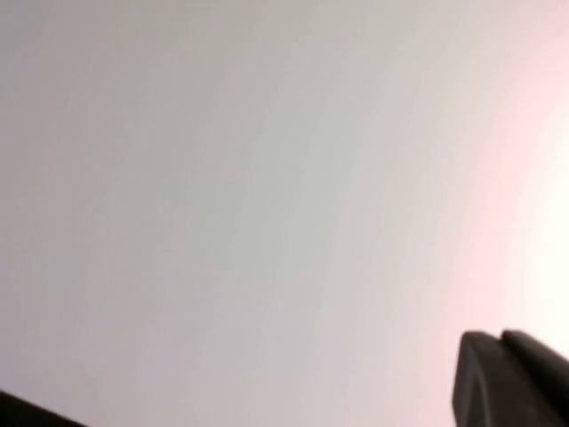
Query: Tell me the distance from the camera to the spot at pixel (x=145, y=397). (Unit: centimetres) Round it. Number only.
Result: 51
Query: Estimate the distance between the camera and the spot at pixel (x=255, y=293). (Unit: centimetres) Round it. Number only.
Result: 51
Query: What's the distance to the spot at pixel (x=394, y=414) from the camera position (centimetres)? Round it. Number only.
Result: 52
